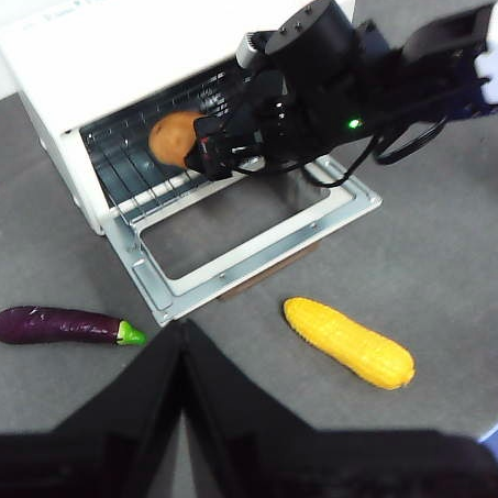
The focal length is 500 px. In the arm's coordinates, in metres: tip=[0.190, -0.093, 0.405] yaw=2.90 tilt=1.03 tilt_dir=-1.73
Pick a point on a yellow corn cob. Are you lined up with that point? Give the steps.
Yellow corn cob: pixel (349, 343)
Spot straight below the gripper: below the picture
Error right in the picture ≈ 0.118 m
Error up in the picture ≈ 0.166 m
Picture right, in the arm's axes = (cos(yaw), sin(yaw)) = (cos(2.90), sin(2.90)) = (-0.971, 0.239)
Picture up, in the arm's axes = (-sin(yaw), cos(yaw)) = (-0.239, -0.971)
Move = error right × picture right + error up × picture up = 0.118 × (-0.971, 0.239) + 0.166 × (-0.239, -0.971) = (-0.154, -0.133) m
New position = tip + move = (0.190, -0.093) + (-0.154, -0.133) = (0.036, -0.226) m
Distance to move = √((-0.154)² + (-0.133)²) = 0.203 m
Lined up (within 0.02 m)? 0.203 ≥ 0.02, so no
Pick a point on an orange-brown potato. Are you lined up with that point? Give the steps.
Orange-brown potato: pixel (175, 139)
Spot straight below the gripper: below the picture
Error right in the picture ≈ -0.038 m
Error up in the picture ≈ 0.358 m
Picture right, in the arm's axes = (cos(yaw), sin(yaw)) = (cos(2.90), sin(2.90)) = (-0.971, 0.239)
Picture up, in the arm's axes = (-sin(yaw), cos(yaw)) = (-0.239, -0.971)
Move = error right × picture right + error up × picture up = -0.038 × (-0.971, 0.239) + 0.358 × (-0.239, -0.971) = (-0.049, -0.357) m
New position = tip + move = (0.190, -0.093) + (-0.049, -0.357) = (0.141, -0.450) m
Distance to move = √((-0.049)² + (-0.357)²) = 0.360 m
Lined up (within 0.02 m)? 0.360 ≥ 0.02, so no
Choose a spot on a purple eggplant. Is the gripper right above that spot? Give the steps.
Purple eggplant: pixel (58, 324)
Spot straight below the gripper: below the picture
Error right in the picture ≈ -0.180 m
Error up in the picture ≈ 0.206 m
Picture right, in the arm's axes = (cos(yaw), sin(yaw)) = (cos(2.90), sin(2.90)) = (-0.971, 0.239)
Picture up, in the arm's axes = (-sin(yaw), cos(yaw)) = (-0.239, -0.971)
Move = error right × picture right + error up × picture up = -0.180 × (-0.971, 0.239) + 0.206 × (-0.239, -0.971) = (0.126, -0.243) m
New position = tip + move = (0.190, -0.093) + (0.126, -0.243) = (0.316, -0.336) m
Distance to move = √(0.126² + (-0.243)²) = 0.274 m
Lined up (within 0.02 m)? 0.274 ≥ 0.02, so no
